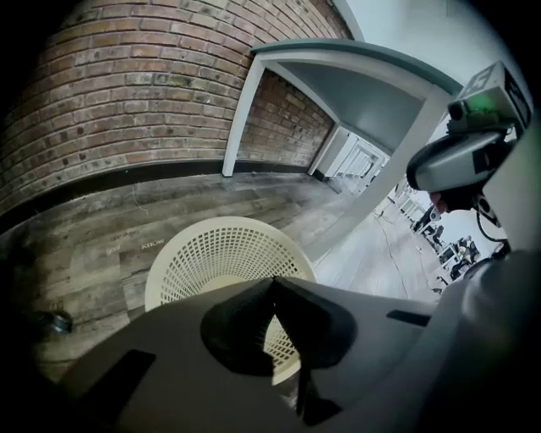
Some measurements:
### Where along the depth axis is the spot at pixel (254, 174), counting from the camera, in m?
0.975 m.

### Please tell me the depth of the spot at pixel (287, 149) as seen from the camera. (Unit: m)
1.058 m.

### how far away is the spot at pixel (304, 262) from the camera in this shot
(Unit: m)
0.252 m.

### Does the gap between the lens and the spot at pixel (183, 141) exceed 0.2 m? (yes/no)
Yes.

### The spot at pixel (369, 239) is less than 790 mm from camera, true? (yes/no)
No.

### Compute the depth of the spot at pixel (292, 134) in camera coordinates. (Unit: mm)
967 mm.

